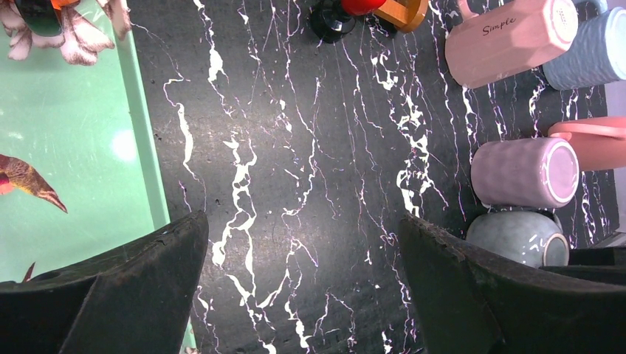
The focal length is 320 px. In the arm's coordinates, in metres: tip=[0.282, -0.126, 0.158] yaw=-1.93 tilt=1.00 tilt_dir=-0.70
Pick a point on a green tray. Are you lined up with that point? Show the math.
Green tray: at (77, 129)
Spot straight below the gripper: (227, 205)
Gap right in the image ≈ -0.110 m
Gap up in the image ≈ 0.056 m
Image right, in the arm's axes = (cos(yaw), sin(yaw)) = (cos(-1.93), sin(-1.93)) = (-0.352, -0.936)
Image up, in the arm's axes = (-sin(yaw), cos(yaw)) = (0.936, -0.352)
Move = gap right · image right + gap up · image up = -0.110 · (-0.352, -0.936) + 0.056 · (0.936, -0.352) = (0.091, 0.083) m
Goal = tip + move = (0.282, -0.126) + (0.091, 0.083) = (0.373, -0.043) m
Distance to move = √(0.091² + 0.083²) = 0.123 m
Lined up (within 0.02 m)? 0.123 ≥ 0.02, so no
